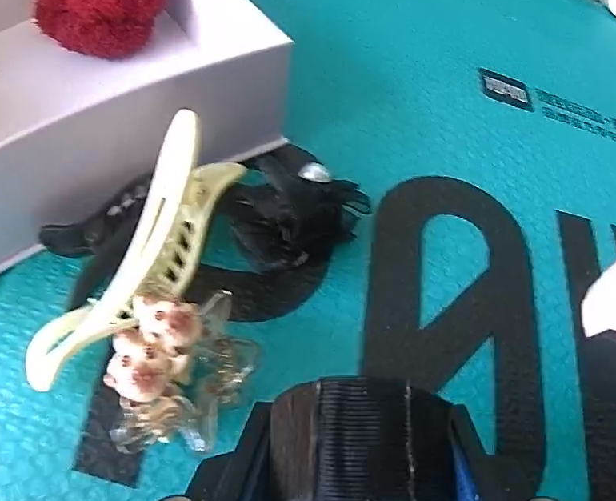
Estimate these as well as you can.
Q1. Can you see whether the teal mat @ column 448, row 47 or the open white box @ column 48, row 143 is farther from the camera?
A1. teal mat

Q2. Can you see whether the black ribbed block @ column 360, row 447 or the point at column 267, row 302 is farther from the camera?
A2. point at column 267, row 302

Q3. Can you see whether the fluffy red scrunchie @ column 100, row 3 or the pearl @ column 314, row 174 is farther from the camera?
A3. fluffy red scrunchie

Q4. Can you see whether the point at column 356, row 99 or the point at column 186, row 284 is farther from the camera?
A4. point at column 356, row 99

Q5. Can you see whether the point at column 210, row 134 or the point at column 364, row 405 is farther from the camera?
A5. point at column 210, row 134

